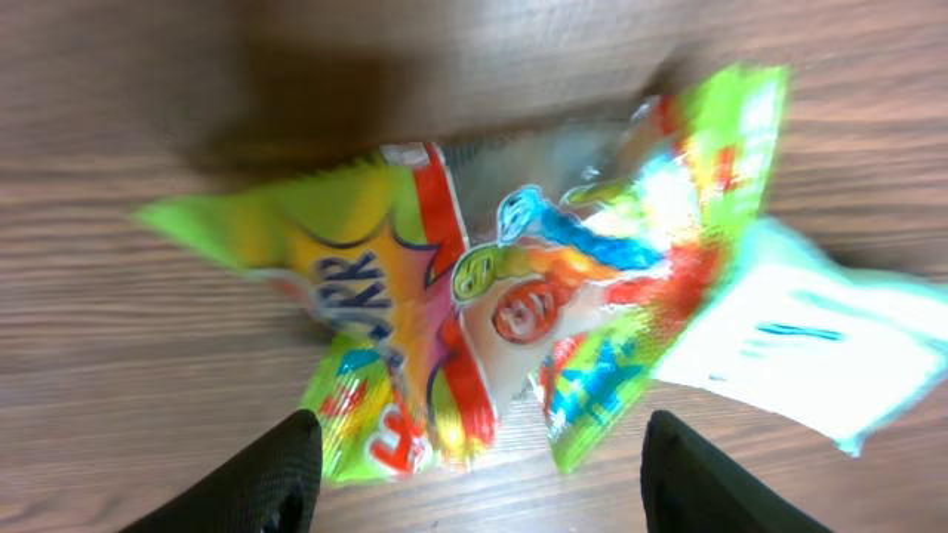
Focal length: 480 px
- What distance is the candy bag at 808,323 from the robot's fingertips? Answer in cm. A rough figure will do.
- 12 centimeters
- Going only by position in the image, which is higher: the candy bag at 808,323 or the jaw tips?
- the candy bag at 808,323
